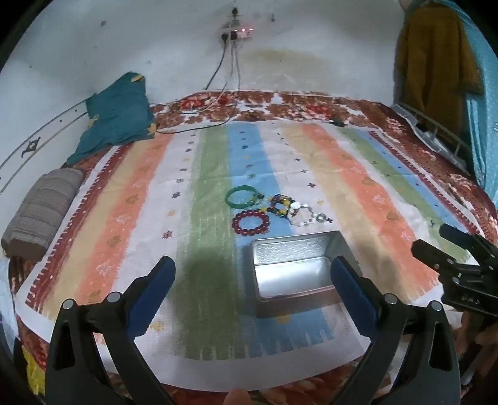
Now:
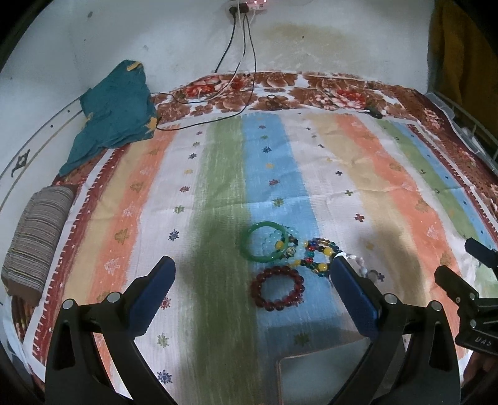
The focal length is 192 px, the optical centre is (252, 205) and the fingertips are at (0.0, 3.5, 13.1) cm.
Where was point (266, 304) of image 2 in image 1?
[242, 232]
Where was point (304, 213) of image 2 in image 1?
[270, 182]
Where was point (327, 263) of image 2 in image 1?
[286, 210]
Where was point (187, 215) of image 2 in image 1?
[186, 183]
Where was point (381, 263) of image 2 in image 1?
[330, 212]
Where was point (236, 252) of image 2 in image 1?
[221, 203]
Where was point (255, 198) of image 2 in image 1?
[235, 174]
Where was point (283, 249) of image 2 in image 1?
[254, 200]
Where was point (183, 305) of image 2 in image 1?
[182, 234]
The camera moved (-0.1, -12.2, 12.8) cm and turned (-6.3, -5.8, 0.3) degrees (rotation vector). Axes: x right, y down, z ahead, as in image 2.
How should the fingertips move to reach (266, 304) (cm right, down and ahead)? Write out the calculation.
Same point in image 1: (242, 232)
Lens distortion: too large to triangulate
Depth by eye ≈ 23.1 cm
Right of the camera ≈ 1.9 cm
Down from the camera ≈ 13.2 cm
From the fingertips = (right, down, depth) − fingertips = (1.9, 13.2, 23.1) − (0.0, 3.5, 13.1) = (1.9, 9.7, 10.0) cm
Would the fingertips close on that exact spot? no
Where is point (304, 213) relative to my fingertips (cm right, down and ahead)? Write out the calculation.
Same point in image 1: (270, 182)
Lens distortion: small
With the camera's turn undone = (270, 182) rotated by (6.3, 5.8, -0.3) degrees = (290, 160)
Shift in y = 160 − 213 = -53 px
Pixels from centre = 160 − 205 = -45 px
Depth = (focal length × move down − pixels from centre × move ahead) / shift = (192 × (-12.2) − (-45) × 12.8) / (-53) = (-2342.4 − (-576)) / (-53) = -1766.4 / (-53) = 33.3 cm
Right of the camera ≈ 9.3 cm
Down from the camera ≈ 1.3 cm
From the fingertips = (right, down, depth) − fingertips = (9.3, 1.3, 33.3) − (0.0, 3.5, 13.1) = (9.3, -2.2, 20.2) cm
Would the fingertips close on that exact spot? no
